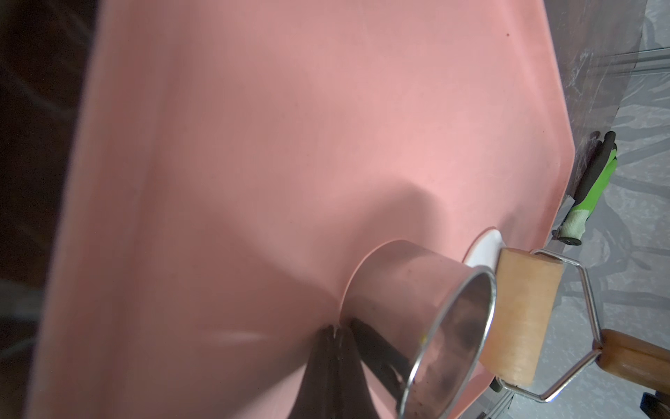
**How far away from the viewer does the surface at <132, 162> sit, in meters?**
I'd say 0.047 meters.

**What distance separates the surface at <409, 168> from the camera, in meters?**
I'd estimate 0.098 meters.

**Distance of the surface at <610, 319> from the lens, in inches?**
It's roughly 19.6 inches from the lens.

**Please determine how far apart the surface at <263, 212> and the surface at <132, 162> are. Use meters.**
Looks like 0.030 meters.

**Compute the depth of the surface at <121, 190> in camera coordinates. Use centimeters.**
Estimated at 4.7 centimeters.

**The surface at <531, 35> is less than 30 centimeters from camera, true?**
yes

